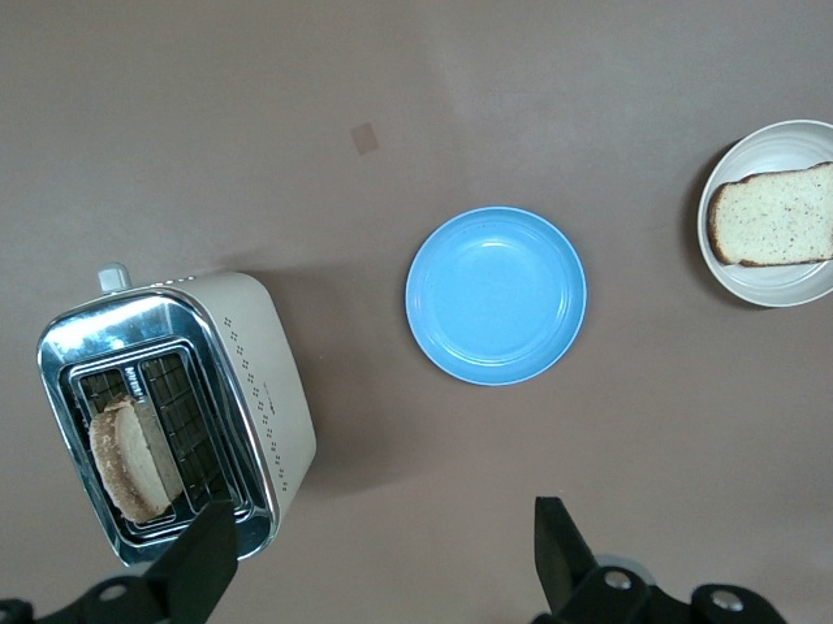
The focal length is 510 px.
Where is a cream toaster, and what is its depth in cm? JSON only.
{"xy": [255, 376], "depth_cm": 45.2}
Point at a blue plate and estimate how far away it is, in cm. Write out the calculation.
Position in the image: (495, 294)
Opposite edges: (405, 296), (586, 296)
Size in the image = 586 - 405 = 181 px
True size ≈ 20.0 cm
Depth = focal length × true size / size in the image = 510 × 20.0 / 181 = 56.4 cm
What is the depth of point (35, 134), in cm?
54.6
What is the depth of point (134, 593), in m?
0.103
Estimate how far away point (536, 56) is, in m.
0.534
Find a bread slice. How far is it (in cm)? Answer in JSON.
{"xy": [778, 215], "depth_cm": 54.6}
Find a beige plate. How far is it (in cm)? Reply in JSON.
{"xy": [768, 284], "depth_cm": 56.4}
